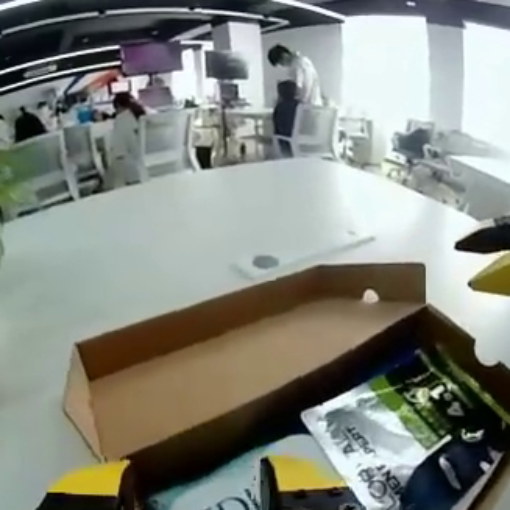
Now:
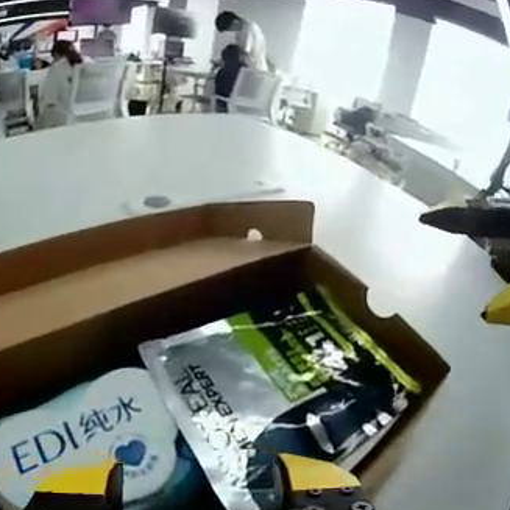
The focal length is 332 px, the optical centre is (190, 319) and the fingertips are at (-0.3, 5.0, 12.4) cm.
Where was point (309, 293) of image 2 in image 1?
[429, 351]
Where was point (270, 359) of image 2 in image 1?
[407, 415]
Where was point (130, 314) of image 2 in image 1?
[293, 386]
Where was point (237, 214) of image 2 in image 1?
[352, 276]
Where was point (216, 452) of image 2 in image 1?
[377, 500]
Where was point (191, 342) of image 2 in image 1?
[343, 407]
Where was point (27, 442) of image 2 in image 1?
[210, 509]
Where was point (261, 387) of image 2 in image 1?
[404, 440]
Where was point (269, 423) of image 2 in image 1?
[413, 470]
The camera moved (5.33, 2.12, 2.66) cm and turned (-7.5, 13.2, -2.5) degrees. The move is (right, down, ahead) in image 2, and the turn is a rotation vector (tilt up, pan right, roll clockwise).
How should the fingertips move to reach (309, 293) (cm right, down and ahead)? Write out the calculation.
Same point in image 1: (429, 351)
Lens distortion: too large to triangulate
Depth ≈ 25.1 cm
Right of the camera ≈ 9.4 cm
Down from the camera ≈ -2.1 cm
From the fingertips = (right, down, depth) - fingertips = (9.4, -2.1, 25.1) - (-0.3, 5.0, 12.4) = (9.7, -7.1, 12.7) cm
Between the fingers? no
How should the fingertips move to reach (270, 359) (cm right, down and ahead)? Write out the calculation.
Same point in image 1: (407, 415)
Lens distortion: too large to triangulate
Depth ≈ 20.5 cm
Right of the camera ≈ 5.1 cm
Down from the camera ≈ 2.5 cm
From the fingertips = (right, down, depth) - fingertips = (5.1, 2.5, 20.5) - (-0.3, 5.0, 12.4) = (5.4, -2.5, 8.1) cm
Between the fingers? no
